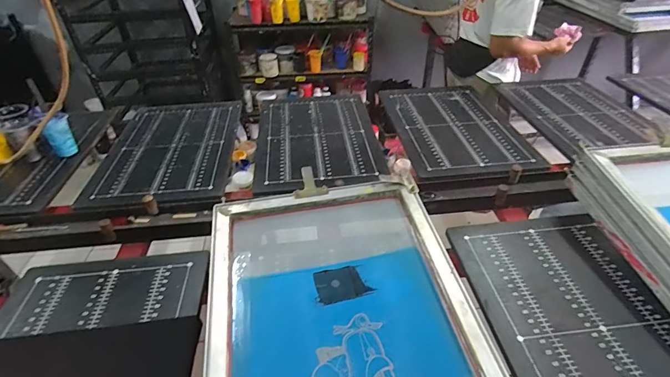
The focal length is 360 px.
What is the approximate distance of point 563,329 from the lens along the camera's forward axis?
679 mm

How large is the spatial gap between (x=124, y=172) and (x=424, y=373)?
1046 millimetres

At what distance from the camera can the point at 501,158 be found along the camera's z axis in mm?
1147

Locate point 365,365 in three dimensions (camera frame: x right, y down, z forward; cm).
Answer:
(5.0, 29.5, 60.5)

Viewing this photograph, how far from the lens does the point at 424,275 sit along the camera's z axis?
71.5 cm

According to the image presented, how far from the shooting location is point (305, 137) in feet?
4.160

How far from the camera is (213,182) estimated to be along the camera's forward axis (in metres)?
1.071

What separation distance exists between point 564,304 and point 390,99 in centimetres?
99.1

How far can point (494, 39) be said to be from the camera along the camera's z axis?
1438 mm

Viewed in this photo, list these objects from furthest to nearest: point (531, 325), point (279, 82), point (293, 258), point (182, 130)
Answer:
1. point (279, 82)
2. point (182, 130)
3. point (293, 258)
4. point (531, 325)

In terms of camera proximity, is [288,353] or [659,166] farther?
[659,166]

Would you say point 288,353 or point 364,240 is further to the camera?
point 364,240

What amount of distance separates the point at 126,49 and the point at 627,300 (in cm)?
289.5

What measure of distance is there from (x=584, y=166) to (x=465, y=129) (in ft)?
1.580

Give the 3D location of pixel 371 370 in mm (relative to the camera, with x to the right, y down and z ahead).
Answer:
(61, 300, 599)

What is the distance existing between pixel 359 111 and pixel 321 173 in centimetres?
46.6

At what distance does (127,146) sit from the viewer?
4.213ft

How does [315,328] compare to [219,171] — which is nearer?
[315,328]

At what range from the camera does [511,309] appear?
0.718 meters

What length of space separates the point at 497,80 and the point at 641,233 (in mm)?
1084

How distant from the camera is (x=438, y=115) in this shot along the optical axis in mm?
1373

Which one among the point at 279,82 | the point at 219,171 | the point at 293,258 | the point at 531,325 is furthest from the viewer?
the point at 279,82

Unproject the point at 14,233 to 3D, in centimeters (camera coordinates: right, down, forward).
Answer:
(-82.3, 11.4, 93.1)
